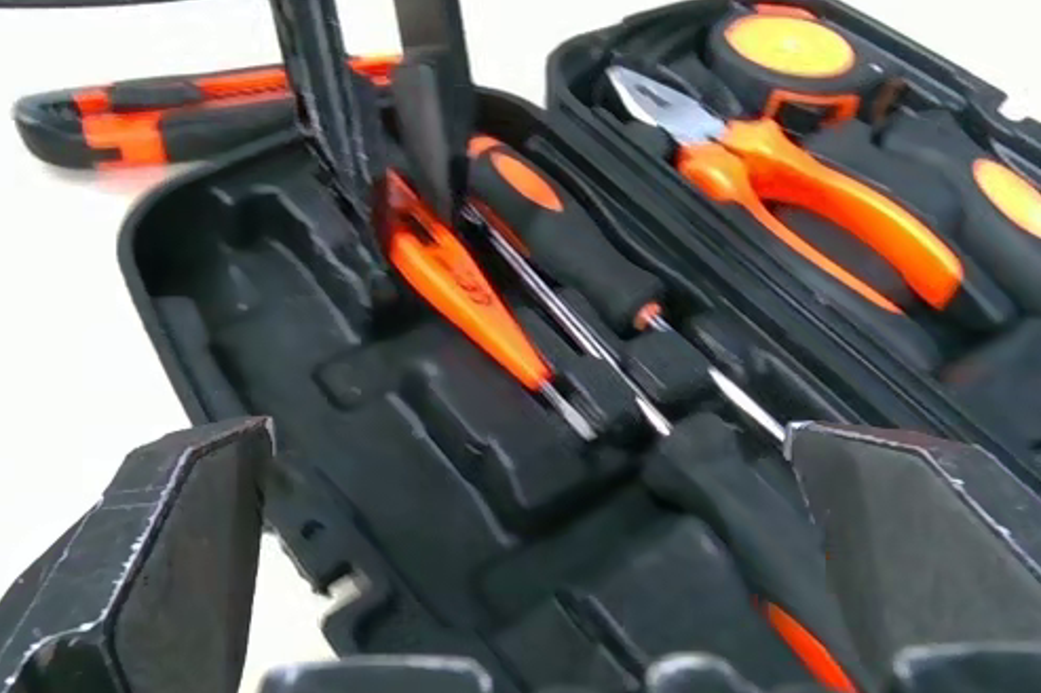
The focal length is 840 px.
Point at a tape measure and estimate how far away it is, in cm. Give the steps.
Pixel: (786, 45)
Opposite edges: (716, 26), (859, 107)
Apparent size = sqrt((859 - 716)**2 + (107 - 26)**2) = 164 px
Actual size ~ 5.8 cm
Distance = focal length * actual size / apparent size = 840 * 5.8 / 164 = 29.7 cm
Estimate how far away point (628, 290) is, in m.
0.227
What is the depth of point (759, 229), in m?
0.239
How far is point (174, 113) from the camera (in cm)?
27.4
